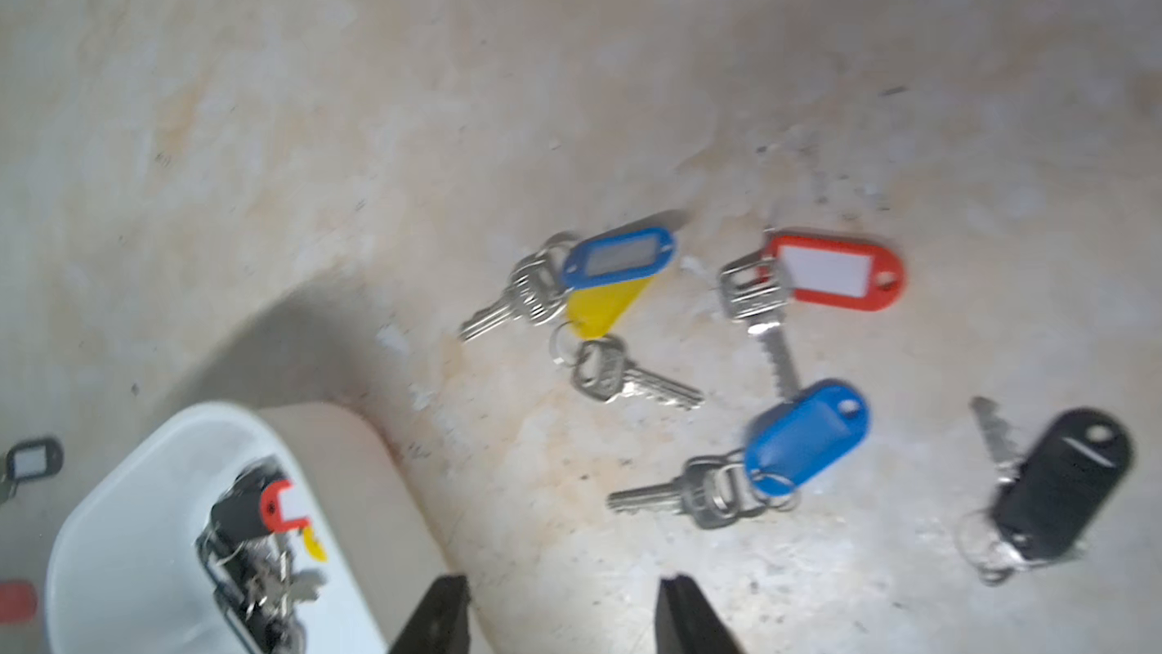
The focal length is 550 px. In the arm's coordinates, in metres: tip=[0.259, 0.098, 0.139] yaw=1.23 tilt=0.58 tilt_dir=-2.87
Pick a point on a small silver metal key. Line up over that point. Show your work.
Small silver metal key: at (607, 376)
Spot straight below the gripper: (659, 437)
Error right in the image ≈ -0.021 m
Error up in the image ≈ 0.022 m
Image right, in the arm's axes = (cos(yaw), sin(yaw)) = (cos(1.23), sin(1.23)) = (0.334, 0.942)
Image up, in the arm's axes = (-sin(yaw), cos(yaw)) = (-0.942, 0.334)
Move = error right × image right + error up × image up = -0.021 × (0.334, 0.942) + 0.022 × (-0.942, 0.334) = (-0.028, -0.012) m
Target = tip + move = (0.259, 0.098) + (-0.028, -0.012) = (0.231, 0.086) m
Length of the move = √((-0.028)² + (-0.012)²) = 0.030 m
Lined up before moving (within 0.02 m)? 0.030 ≥ 0.02, so no
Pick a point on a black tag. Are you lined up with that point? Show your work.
Black tag: at (1075, 464)
Spot straight below the gripper: (659, 437)
Error right in the image ≈ 0.132 m
Error up in the image ≈ 0.002 m
Image right, in the arm's axes = (cos(yaw), sin(yaw)) = (cos(1.23), sin(1.23)) = (0.334, 0.942)
Image up, in the arm's axes = (-sin(yaw), cos(yaw)) = (-0.942, 0.334)
Move = error right × image right + error up × image up = 0.132 × (0.334, 0.942) + 0.002 × (-0.942, 0.334) = (0.042, 0.125) m
Target = tip + move = (0.259, 0.098) + (0.042, 0.125) = (0.301, 0.223) m
Length of the move = √(0.042² + 0.125²) = 0.132 m
Lined up (within 0.02 m)? 0.132 ≥ 0.02, so no
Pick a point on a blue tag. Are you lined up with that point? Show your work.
Blue tag: at (820, 427)
Spot straight below the gripper: (659, 437)
Error right in the image ≈ 0.057 m
Error up in the image ≈ 0.009 m
Image right, in the arm's axes = (cos(yaw), sin(yaw)) = (cos(1.23), sin(1.23)) = (0.334, 0.942)
Image up, in the arm's axes = (-sin(yaw), cos(yaw)) = (-0.942, 0.334)
Move = error right × image right + error up × image up = 0.057 × (0.334, 0.942) + 0.009 × (-0.942, 0.334) = (0.011, 0.057) m
Target = tip + move = (0.259, 0.098) + (0.011, 0.057) = (0.270, 0.155) m
Length of the move = √(0.011² + 0.057²) = 0.058 m
Lined up (within 0.02 m)? 0.058 ≥ 0.02, so no
